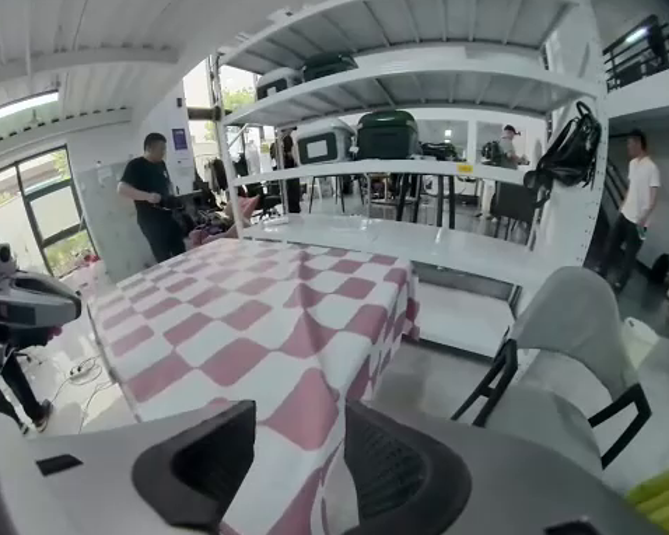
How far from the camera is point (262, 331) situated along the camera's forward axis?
11.96 inches

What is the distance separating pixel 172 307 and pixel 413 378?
3.840 feet

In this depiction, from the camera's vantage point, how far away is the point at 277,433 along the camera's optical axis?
16.1cm

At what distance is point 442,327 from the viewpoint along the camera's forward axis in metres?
1.163

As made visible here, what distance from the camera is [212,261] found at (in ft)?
2.016

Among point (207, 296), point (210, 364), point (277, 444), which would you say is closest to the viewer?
point (277, 444)

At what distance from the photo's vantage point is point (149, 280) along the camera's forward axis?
0.498m

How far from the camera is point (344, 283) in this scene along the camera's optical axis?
0.447 meters

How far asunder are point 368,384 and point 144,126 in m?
5.180

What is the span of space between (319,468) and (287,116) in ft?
5.972

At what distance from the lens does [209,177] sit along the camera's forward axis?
4.205 m

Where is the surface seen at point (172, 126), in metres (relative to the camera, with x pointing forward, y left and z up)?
(3.187, 3.126, 3.009)

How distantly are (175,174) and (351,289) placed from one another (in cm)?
484.1

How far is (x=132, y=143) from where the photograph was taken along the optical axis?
2.571m

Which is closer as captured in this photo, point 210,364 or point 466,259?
point 210,364

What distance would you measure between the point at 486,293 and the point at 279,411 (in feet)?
5.818

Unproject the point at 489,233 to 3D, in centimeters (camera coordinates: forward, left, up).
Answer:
(316.8, -253.0, 60.2)

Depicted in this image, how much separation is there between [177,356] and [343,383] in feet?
0.809

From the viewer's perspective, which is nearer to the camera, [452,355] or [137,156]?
[452,355]

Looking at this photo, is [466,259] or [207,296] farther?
[466,259]

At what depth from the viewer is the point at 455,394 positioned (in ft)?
3.085

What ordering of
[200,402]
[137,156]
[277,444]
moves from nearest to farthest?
[277,444], [200,402], [137,156]

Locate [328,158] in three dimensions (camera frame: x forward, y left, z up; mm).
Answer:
(1096, 22, 585)
